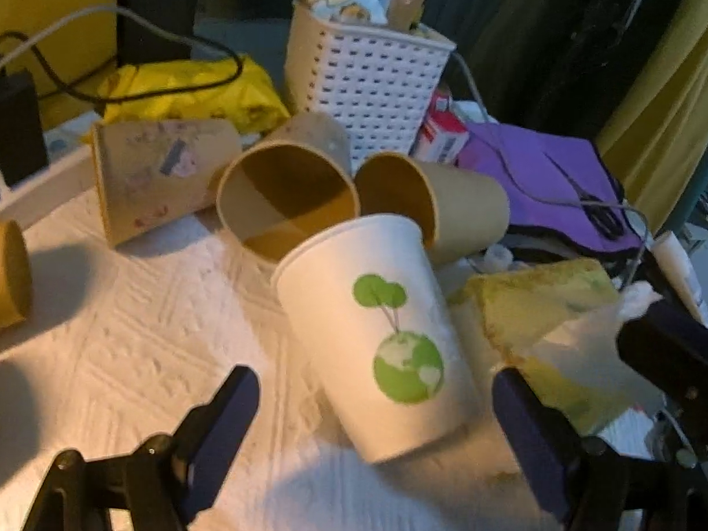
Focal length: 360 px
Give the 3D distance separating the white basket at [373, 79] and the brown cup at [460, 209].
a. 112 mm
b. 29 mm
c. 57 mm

a. 112 mm

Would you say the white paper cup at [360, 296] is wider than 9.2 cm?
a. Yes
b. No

b. No

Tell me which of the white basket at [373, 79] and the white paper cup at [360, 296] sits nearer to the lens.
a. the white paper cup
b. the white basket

a. the white paper cup

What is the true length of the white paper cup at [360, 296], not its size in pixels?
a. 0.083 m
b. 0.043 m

a. 0.083 m

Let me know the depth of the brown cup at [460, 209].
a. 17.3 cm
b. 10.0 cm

a. 17.3 cm

